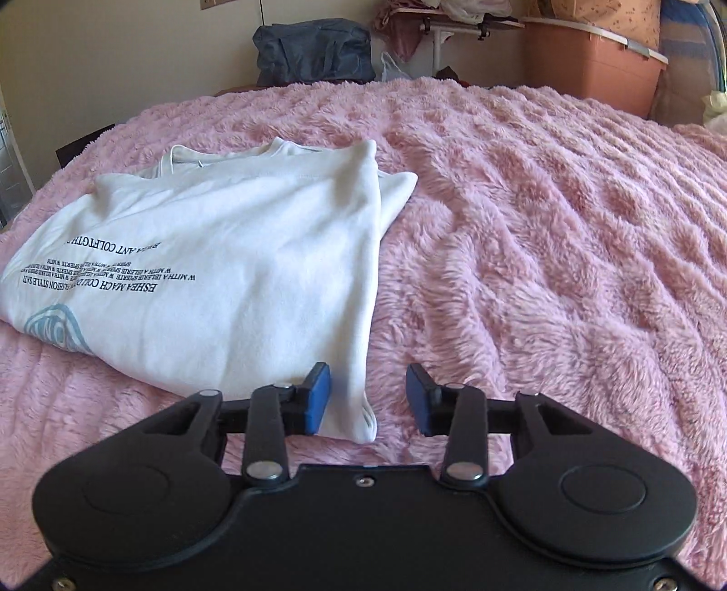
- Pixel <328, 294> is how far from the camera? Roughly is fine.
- 7 inches
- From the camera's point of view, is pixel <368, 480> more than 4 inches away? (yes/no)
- no
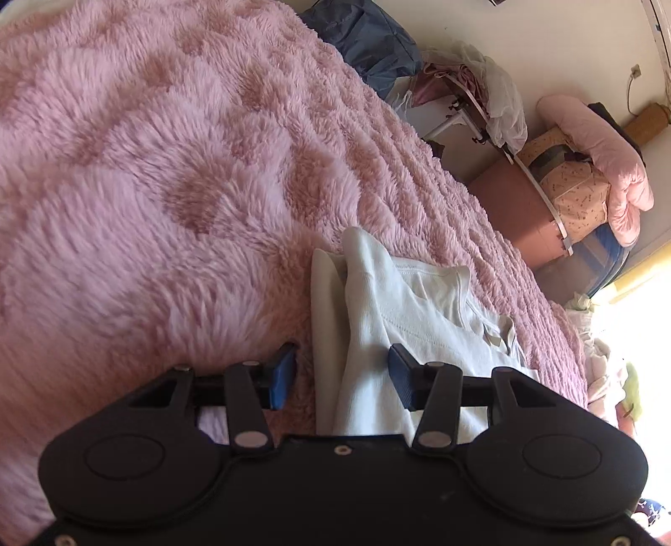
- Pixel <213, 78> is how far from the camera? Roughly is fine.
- 7 inches
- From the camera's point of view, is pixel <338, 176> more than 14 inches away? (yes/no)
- no
